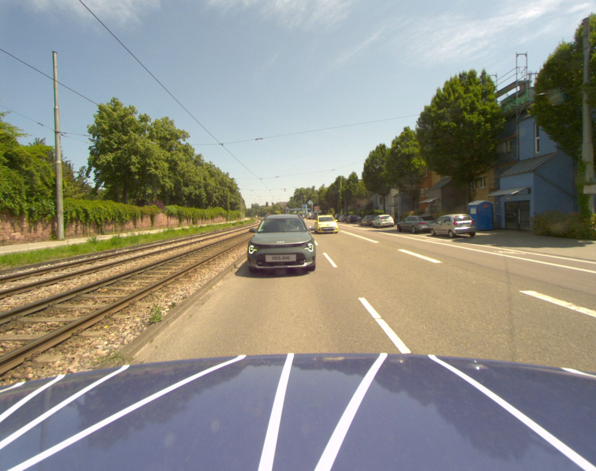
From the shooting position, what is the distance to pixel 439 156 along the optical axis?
897 inches

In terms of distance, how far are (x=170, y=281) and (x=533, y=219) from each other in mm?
19692

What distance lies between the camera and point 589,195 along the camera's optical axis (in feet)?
44.5

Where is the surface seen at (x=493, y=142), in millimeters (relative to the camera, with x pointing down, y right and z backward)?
(-8388, 17537, -24570)

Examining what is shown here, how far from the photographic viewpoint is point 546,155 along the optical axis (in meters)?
18.4

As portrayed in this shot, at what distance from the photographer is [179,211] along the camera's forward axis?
36.8 m

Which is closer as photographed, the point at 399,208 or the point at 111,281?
the point at 111,281

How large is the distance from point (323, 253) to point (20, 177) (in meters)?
16.8

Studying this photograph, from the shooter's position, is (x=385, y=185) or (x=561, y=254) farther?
(x=385, y=185)

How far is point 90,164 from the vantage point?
3625 centimetres

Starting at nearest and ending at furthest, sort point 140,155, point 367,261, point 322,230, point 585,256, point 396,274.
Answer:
point 396,274 < point 367,261 < point 585,256 < point 322,230 < point 140,155

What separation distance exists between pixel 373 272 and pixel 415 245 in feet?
22.8

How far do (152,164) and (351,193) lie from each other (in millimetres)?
43921

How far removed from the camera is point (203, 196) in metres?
52.6

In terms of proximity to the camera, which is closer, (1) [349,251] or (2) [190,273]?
(2) [190,273]

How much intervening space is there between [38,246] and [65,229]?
3455 mm

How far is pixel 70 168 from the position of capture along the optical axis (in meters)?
28.9

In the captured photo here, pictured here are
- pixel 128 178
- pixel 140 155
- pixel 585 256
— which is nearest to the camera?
pixel 585 256

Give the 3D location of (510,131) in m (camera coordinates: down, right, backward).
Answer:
(-8.61, 17.49, -22.53)

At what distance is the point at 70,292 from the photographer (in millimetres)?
6598

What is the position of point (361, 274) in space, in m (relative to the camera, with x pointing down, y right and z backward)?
(1.02, 1.72, -7.55)

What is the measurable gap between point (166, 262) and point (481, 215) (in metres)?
21.3

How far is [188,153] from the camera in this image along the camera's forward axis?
4620 centimetres
